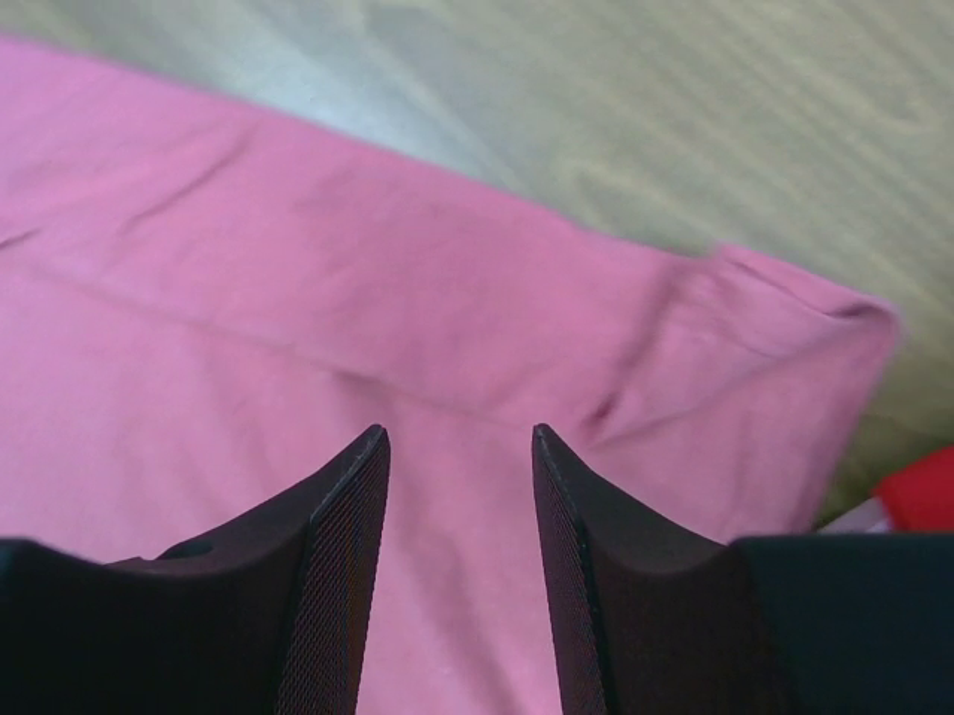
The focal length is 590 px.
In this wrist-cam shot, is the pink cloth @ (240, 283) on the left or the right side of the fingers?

left

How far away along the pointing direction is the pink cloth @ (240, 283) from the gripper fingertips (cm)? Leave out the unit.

9.9

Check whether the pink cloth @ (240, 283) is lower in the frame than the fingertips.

no

